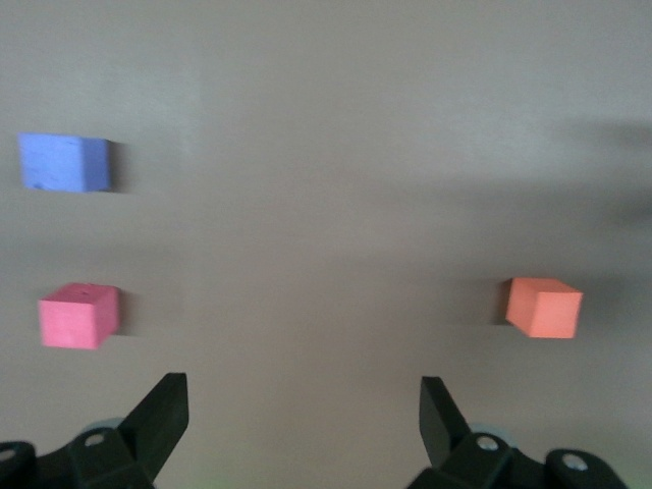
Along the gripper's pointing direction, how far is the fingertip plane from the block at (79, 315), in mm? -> Roughly 295 millimeters
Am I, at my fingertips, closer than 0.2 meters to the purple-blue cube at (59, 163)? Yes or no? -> No
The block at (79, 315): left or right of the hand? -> Left
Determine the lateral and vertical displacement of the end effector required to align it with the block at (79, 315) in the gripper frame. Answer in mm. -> Left 285 millimeters, down 42 millimeters
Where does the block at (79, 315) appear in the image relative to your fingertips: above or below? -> Above
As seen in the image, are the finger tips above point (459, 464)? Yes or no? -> Yes
